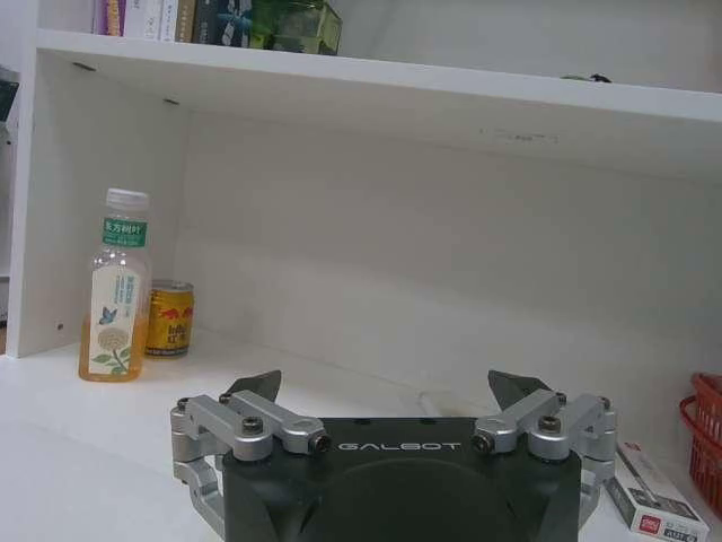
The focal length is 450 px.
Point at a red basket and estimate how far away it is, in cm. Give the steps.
Position in the image: (705, 468)
Edges: (701, 374), (701, 490)
Size in pixels = 490 - 374 = 116 px
Real size ≈ 11.9 cm
Depth = focal length * real size / size in pixels = 450 * 11.9 / 116 = 46.2 cm
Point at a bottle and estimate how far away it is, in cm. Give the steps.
Position in the image: (116, 321)
Edges: (107, 380), (135, 191)
Size in pixels = sqrt((135 - 107)^2 + (380 - 191)^2) = 191 px
Real size ≈ 20.1 cm
Depth = focal length * real size / size in pixels = 450 * 20.1 / 191 = 47.4 cm
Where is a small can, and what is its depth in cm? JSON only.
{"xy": [172, 296], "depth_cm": 53.7}
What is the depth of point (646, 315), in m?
0.52
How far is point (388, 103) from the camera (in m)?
0.40
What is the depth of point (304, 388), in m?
0.55
